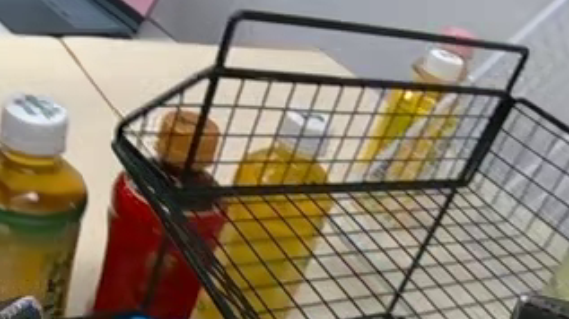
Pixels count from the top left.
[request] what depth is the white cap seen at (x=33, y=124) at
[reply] About 29.8 cm.
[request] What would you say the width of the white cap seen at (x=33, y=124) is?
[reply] About 2.8 cm.
